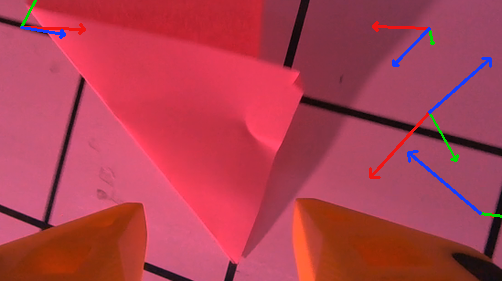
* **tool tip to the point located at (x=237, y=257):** 8.7 centimetres
